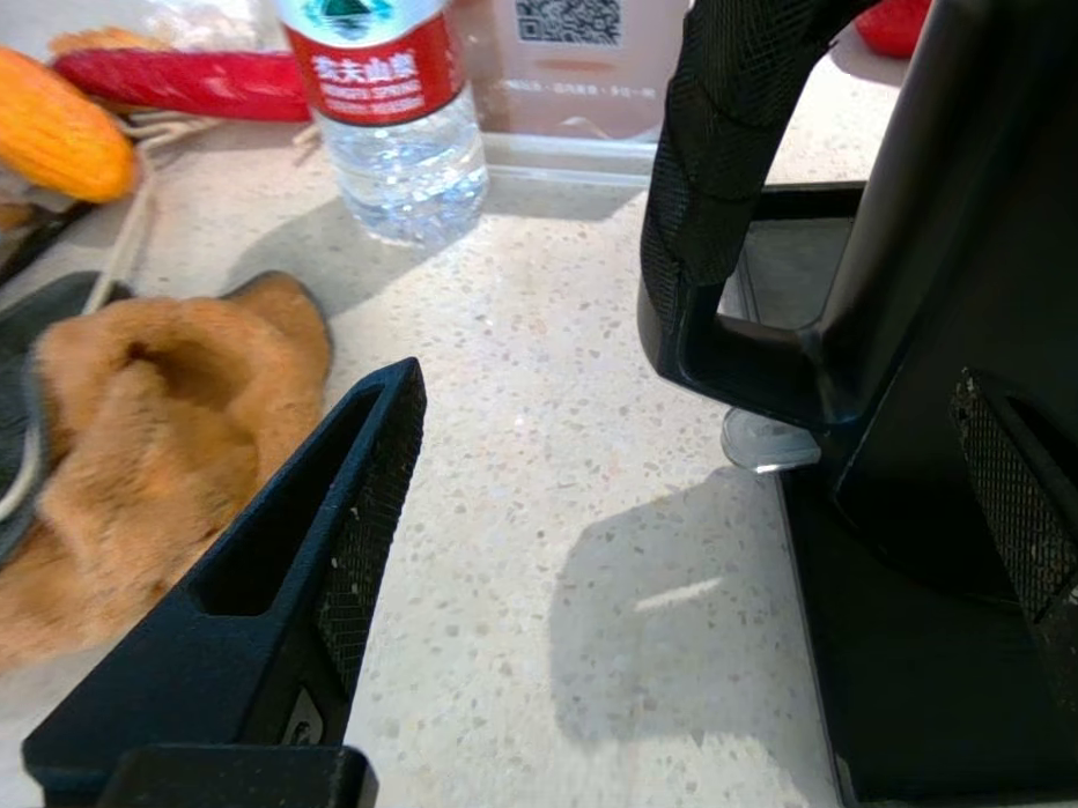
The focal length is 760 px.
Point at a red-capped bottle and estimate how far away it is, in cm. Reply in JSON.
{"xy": [396, 117], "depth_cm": 28.1}
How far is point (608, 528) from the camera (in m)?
0.252
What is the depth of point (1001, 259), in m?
0.157
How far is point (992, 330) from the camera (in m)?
0.170
